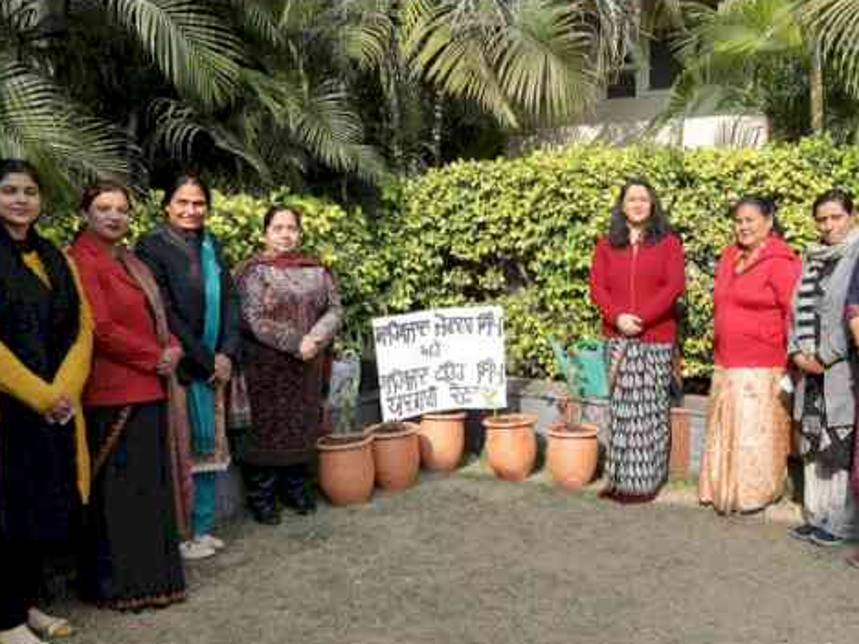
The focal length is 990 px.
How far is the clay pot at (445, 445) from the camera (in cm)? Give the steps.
Endpoints: (442, 412), (442, 472)
Physical size ~ 36.4 cm
Size in pixels = 472 - 412 = 60 px
Distance = focal length * physical size / size in pixels = 990 * 36.4 / 60 = 600.6 cm
